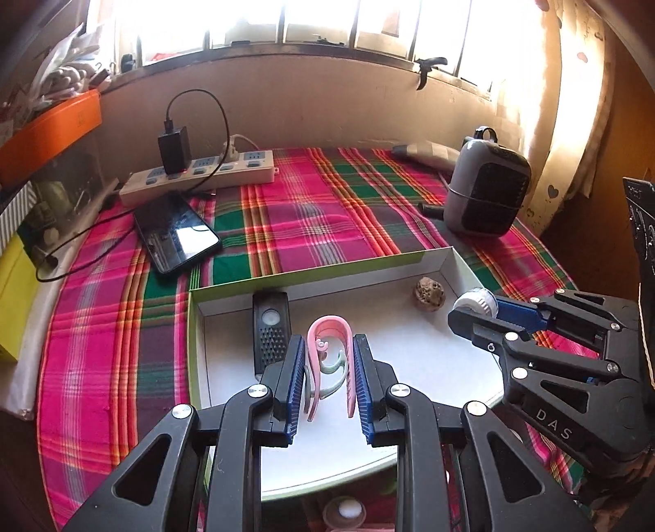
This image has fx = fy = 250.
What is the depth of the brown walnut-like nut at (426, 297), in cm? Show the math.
True span ≈ 2.5 cm
Edges: (422, 307), (436, 281)
Apparent span = √((436 - 422)² + (307 - 281)²) = 30 px
Depth = focal length × true span / apparent span = 250 × 2.5 / 30 = 20.8 cm
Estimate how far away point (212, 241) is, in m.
0.238
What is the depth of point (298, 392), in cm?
8.5
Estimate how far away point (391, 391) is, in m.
0.076
